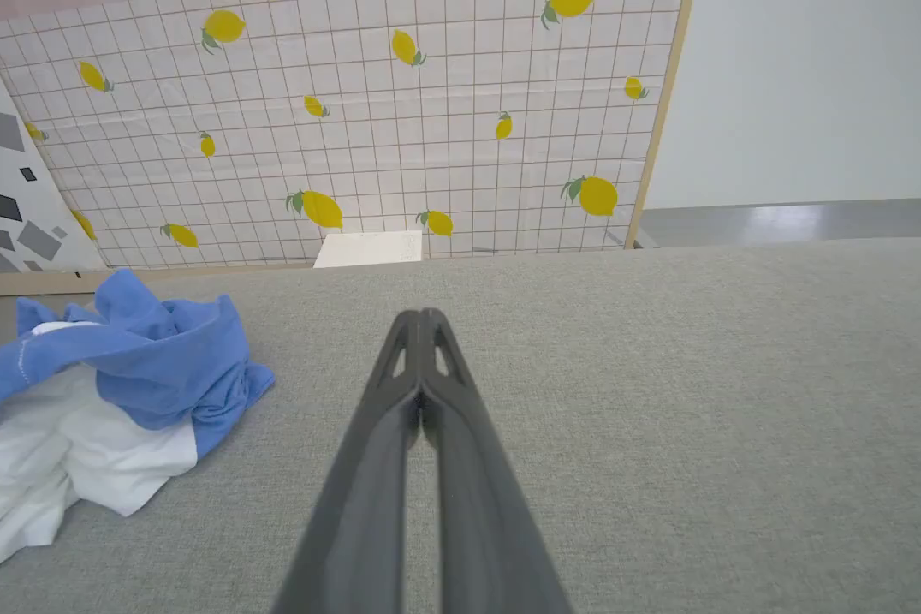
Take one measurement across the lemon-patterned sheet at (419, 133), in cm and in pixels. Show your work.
Physical size: about 126.2 cm
Endpoints: (27, 133), (650, 133)
Size in pixels = 650 - 27 = 623 px
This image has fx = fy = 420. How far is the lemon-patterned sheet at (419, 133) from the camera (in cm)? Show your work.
Distance from the camera = focal length * physical size / size in pixels = 420 * 126.2 / 623 = 85.1 cm
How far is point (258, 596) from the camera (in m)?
0.193
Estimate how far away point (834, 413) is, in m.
0.240
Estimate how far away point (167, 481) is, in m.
0.246
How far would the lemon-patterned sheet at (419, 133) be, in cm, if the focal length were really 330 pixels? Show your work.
Distance from the camera = focal length * physical size / size in pixels = 330 * 126.2 / 623 = 66.8 cm
